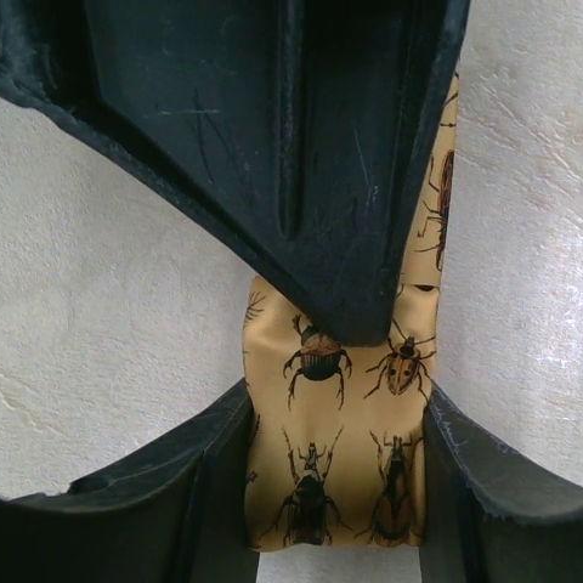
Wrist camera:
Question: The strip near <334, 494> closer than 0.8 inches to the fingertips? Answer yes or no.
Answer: no

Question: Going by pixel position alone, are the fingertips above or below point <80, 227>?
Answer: below

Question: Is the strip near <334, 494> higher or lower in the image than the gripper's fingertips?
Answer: lower

